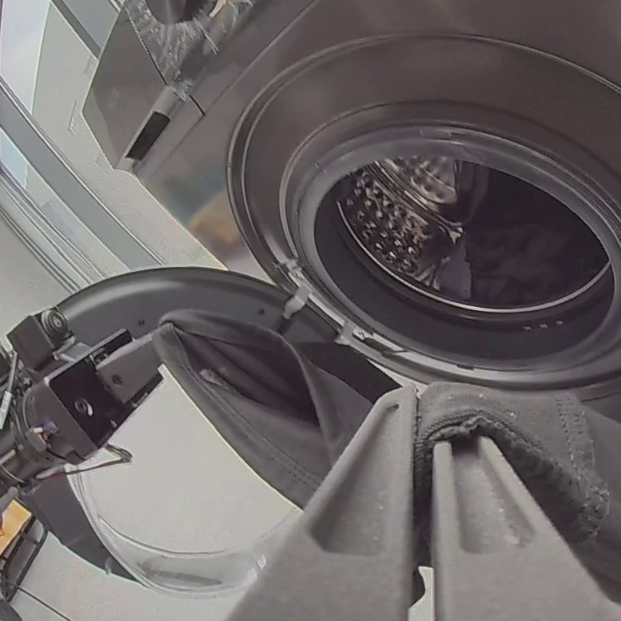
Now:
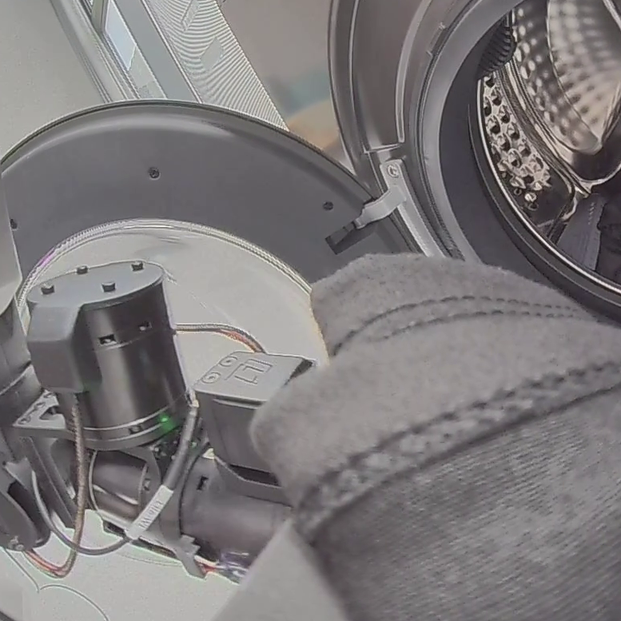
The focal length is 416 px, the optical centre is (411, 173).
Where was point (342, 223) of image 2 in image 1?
[274, 319]
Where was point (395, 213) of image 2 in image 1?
[308, 302]
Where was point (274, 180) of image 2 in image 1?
[222, 304]
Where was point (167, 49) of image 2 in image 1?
[68, 171]
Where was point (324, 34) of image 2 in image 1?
[228, 203]
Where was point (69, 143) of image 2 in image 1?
[74, 317]
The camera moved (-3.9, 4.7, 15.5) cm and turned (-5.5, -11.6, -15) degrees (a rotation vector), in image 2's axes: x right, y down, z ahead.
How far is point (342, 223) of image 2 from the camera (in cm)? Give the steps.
Match in image 1: (274, 319)
Lens distortion: too large to triangulate
Depth by eye ≈ 30.1 cm
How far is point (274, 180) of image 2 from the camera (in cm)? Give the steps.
Match in image 1: (222, 304)
Lens distortion: too large to triangulate
Depth by eye ≈ 28.4 cm
